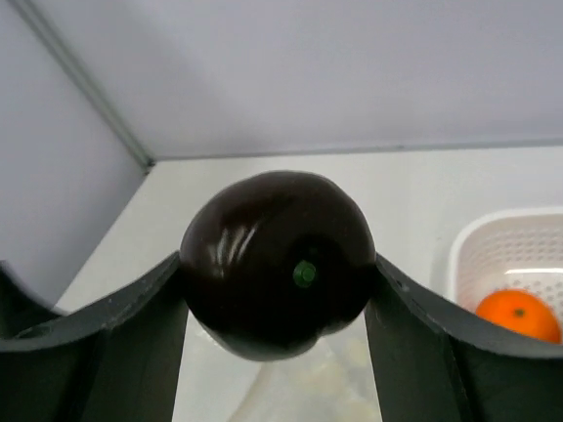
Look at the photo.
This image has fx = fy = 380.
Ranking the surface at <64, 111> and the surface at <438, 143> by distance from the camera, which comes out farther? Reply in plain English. Between the surface at <438, 143> and the surface at <64, 111>, the one that lies farther from the camera is the surface at <64, 111>.
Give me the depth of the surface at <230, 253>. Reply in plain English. The surface at <230, 253> is at a depth of 0.109 meters.
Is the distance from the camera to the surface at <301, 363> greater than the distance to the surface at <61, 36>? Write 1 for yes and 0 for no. 0
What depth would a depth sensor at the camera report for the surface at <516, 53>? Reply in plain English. The distance between the lens and the surface at <516, 53> is 0.500 meters.
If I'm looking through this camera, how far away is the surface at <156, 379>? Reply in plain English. The depth at the surface at <156, 379> is 0.101 meters.
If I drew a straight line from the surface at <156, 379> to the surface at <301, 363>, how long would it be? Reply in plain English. In the real scene, the surface at <156, 379> and the surface at <301, 363> are separated by 0.405 meters, point to point.
